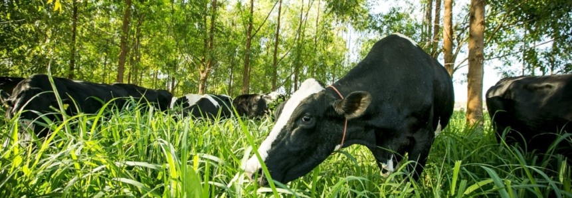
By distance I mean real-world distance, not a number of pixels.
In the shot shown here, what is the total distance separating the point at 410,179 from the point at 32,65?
40.2ft

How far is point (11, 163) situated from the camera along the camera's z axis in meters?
1.85

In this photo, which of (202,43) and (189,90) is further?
(189,90)

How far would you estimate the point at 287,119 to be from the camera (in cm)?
232

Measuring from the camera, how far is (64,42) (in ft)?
34.7

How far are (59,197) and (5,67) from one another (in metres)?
11.7

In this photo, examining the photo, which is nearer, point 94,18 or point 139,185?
point 139,185

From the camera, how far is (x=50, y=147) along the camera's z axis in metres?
2.58

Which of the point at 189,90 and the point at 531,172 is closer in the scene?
the point at 531,172

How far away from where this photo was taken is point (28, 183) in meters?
1.74

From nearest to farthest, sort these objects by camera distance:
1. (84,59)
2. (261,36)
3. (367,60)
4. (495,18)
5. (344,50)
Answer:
(367,60) < (495,18) < (84,59) < (261,36) < (344,50)

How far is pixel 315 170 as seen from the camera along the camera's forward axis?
208 centimetres

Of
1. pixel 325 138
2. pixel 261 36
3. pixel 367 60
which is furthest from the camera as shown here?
pixel 261 36

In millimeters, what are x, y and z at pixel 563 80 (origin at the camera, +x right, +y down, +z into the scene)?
(2791, -184, 3209)

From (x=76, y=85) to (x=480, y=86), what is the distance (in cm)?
708

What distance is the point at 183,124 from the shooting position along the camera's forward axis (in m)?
3.11

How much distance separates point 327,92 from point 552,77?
2.61m

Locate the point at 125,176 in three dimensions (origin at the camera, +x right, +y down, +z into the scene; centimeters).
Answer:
(-104, 50, 208)

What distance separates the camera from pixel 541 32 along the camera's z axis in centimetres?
646

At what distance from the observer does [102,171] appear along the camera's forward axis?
2061 millimetres

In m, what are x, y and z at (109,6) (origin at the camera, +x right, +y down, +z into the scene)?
(-6.54, -3.42, 11.87)

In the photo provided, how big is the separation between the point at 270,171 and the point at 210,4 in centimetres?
1578

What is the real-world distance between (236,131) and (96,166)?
5.20 feet
